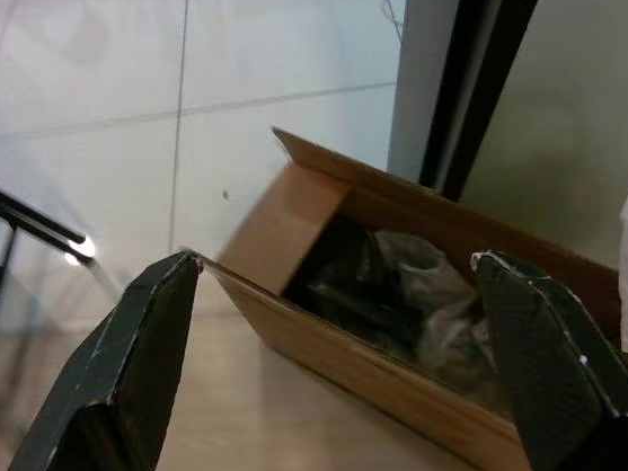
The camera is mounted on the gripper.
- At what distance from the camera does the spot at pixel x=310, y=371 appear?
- 77cm
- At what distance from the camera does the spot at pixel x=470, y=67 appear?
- 37cm
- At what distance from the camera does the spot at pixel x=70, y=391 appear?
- 7cm
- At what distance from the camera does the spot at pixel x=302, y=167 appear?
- 55cm
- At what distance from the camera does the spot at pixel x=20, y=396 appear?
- 75cm
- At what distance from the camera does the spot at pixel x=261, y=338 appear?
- 77cm
